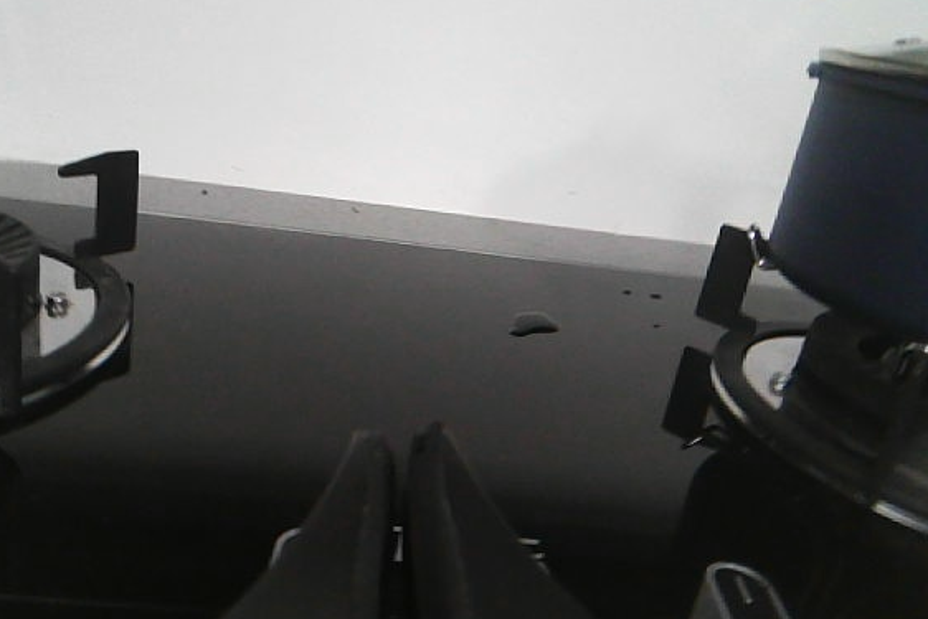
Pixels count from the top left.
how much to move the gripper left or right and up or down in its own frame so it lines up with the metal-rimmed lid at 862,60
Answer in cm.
right by 16.7 centimeters, up by 3.5 centimeters
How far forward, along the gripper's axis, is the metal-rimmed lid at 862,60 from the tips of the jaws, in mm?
201 millimeters
